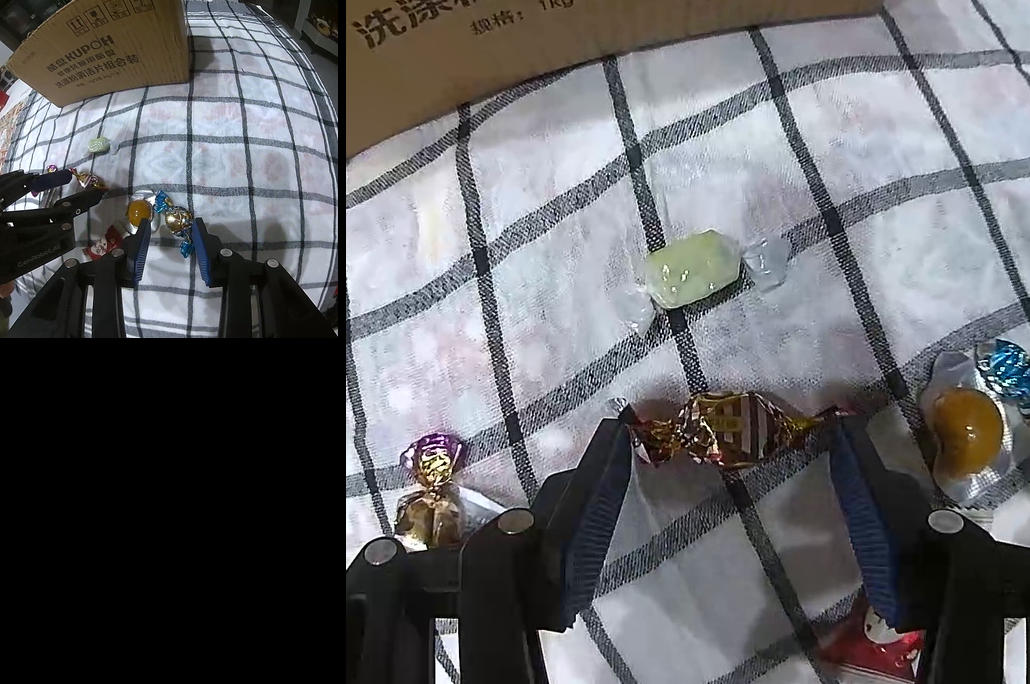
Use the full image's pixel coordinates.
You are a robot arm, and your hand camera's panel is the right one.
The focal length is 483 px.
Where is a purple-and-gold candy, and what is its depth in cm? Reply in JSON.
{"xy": [431, 481], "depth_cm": 12.0}
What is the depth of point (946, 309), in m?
0.15
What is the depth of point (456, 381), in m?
0.13
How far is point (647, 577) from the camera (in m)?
0.13
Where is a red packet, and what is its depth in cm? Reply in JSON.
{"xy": [874, 643], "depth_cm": 11.2}
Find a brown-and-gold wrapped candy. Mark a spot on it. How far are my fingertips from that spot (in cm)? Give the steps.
Where the fingertips would meet: pixel (729, 434), depth ≈ 13.1 cm
Brown-and-gold wrapped candy: pixel (736, 431), depth ≈ 12.1 cm
Forward = object depth - fingertip depth = 12.1 - 13.1 = -1.0 cm
Right of the fingertips ≈ 0.2 cm
Down from the fingertips ≈ -0.3 cm
Straight-line distance = sqrt(forward^2 + right^2 + down^2) = sqrt((-1.0)^2 + 0.2^2 + (-0.3)^2) = 1.1 cm
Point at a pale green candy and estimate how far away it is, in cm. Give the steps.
Location: (694, 269)
Edges: (645, 287), (739, 248)
Span in pixels = sqrt((739 - 645)^2 + (287 - 248)^2) = 102 px
Physical span ≈ 2.9 cm
Distance = focal length * physical span / span in pixels = 483 * 2.9 / 102 = 13.7 cm
